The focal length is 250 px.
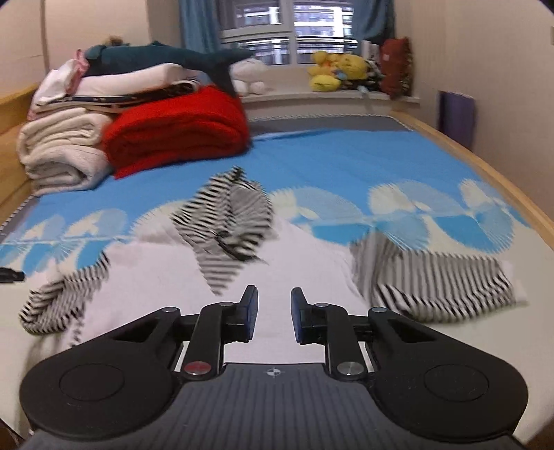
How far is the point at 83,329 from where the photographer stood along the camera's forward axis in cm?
33.1

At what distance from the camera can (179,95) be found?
0.859 m

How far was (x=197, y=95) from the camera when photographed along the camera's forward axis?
0.866 meters

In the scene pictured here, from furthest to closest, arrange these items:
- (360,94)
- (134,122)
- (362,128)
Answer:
(360,94) → (362,128) → (134,122)

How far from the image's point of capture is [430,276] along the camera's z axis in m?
0.387

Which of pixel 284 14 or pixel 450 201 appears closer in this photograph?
pixel 450 201

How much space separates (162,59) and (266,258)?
0.967 metres

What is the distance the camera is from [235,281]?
16.66 inches

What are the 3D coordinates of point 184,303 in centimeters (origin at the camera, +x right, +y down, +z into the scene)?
(-14.4, 11.3, 39.2)

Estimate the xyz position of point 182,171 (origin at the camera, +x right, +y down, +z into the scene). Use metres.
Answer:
(-0.324, -0.218, 0.860)

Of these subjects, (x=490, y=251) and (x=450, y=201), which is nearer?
(x=490, y=251)

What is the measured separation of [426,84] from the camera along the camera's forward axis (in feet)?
3.621

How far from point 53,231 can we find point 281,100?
3.964ft

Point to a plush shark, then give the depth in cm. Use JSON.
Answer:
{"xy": [166, 57], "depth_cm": 83.3}

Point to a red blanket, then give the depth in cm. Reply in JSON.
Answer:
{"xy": [176, 127], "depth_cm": 80.7}

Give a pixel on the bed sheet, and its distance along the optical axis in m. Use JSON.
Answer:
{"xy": [346, 163], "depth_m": 0.784}

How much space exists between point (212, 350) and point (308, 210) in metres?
0.541

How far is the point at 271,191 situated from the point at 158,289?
0.392 metres

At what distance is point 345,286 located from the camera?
401 mm

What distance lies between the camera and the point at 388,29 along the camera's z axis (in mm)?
1329
